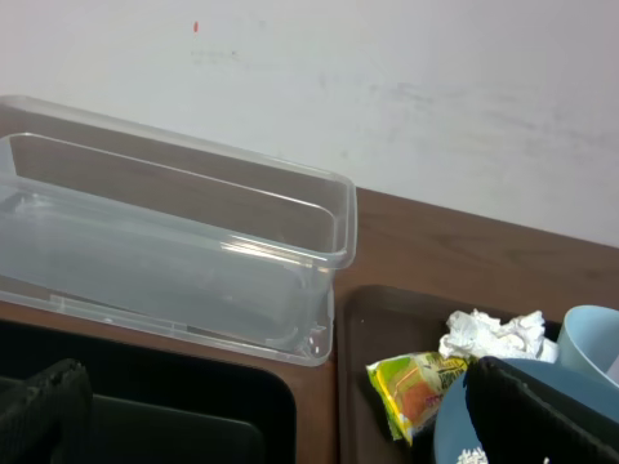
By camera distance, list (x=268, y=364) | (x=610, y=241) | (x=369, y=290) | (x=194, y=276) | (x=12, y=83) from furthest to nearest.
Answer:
(x=610, y=241), (x=12, y=83), (x=369, y=290), (x=268, y=364), (x=194, y=276)

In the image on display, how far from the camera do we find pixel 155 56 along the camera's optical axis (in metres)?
0.56

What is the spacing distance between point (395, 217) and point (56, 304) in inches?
16.26

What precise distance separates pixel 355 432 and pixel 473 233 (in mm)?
382

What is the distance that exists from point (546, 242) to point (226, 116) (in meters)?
0.48

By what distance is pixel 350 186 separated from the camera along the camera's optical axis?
356 millimetres

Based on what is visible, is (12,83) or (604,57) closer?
(604,57)

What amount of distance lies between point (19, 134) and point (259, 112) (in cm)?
30.7

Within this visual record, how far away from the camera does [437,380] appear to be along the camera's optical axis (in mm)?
298

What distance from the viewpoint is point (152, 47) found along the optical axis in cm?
55.3

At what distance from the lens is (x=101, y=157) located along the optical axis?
380mm

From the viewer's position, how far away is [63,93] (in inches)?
23.27

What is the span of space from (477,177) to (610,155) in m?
0.17

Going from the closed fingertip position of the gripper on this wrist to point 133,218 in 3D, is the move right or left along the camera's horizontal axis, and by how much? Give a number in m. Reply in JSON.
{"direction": "left", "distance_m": 0.104}

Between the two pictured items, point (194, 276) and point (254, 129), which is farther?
point (254, 129)

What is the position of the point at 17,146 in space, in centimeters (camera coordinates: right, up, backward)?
(-27.6, 8.1, -37.2)

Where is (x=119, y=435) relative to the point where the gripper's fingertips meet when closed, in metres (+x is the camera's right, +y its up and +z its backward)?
(-0.102, -0.084, -0.138)

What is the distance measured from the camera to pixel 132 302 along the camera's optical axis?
0.998 feet

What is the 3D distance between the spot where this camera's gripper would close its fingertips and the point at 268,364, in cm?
22.3

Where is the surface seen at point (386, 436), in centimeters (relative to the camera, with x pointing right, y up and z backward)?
(4.9, -13.4, -27.7)

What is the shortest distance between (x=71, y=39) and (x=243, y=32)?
0.24 metres

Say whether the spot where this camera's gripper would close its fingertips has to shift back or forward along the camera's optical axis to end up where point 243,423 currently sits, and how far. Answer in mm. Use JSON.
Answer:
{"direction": "forward", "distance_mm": 163}

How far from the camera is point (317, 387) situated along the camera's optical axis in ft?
0.98

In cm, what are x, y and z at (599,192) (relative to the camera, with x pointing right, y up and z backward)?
(40.3, 5.5, -61.5)

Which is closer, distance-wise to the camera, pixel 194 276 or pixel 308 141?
pixel 194 276

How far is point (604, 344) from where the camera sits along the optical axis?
38.5 centimetres

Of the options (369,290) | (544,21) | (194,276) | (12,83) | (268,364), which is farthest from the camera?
(12,83)
